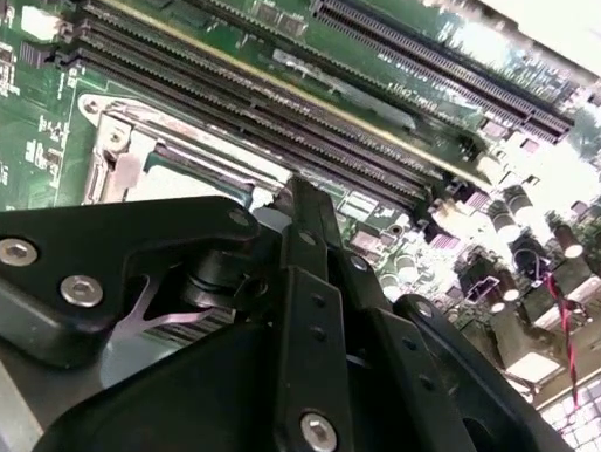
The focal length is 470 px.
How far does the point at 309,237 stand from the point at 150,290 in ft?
0.151

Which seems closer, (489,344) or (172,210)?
(172,210)

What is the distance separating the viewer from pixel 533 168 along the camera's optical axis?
0.172 metres

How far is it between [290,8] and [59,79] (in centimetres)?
8.6

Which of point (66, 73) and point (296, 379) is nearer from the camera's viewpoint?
point (296, 379)

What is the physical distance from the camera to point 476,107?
15.9 cm

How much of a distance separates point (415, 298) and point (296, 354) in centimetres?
6.2

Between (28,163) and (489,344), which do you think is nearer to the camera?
(28,163)

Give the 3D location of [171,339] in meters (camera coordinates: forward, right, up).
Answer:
(0.244, -0.070, -0.061)

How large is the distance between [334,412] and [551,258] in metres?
0.160

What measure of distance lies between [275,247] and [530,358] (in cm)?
13.1

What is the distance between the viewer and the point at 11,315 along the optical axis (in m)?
0.066

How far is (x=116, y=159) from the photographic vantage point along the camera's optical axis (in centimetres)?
17.6

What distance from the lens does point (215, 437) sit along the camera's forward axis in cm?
6.4

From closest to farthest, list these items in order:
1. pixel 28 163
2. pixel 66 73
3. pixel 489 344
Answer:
pixel 66 73
pixel 28 163
pixel 489 344

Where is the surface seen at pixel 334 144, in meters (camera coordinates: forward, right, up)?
(0.166, 0.012, 0.029)

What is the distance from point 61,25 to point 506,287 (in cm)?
18.7

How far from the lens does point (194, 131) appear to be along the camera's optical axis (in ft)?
0.553

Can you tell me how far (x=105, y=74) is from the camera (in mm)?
154

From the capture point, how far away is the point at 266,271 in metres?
0.111

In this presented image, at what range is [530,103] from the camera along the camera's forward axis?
148mm

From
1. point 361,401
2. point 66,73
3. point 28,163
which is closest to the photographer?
point 361,401

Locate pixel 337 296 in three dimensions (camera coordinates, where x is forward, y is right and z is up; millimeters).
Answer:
(99, 8, -15)
